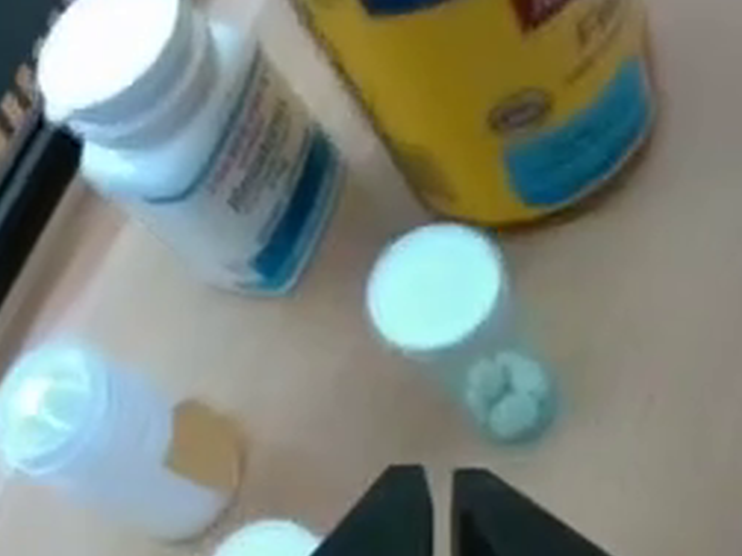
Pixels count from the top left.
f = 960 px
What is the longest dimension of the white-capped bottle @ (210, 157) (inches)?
3.5
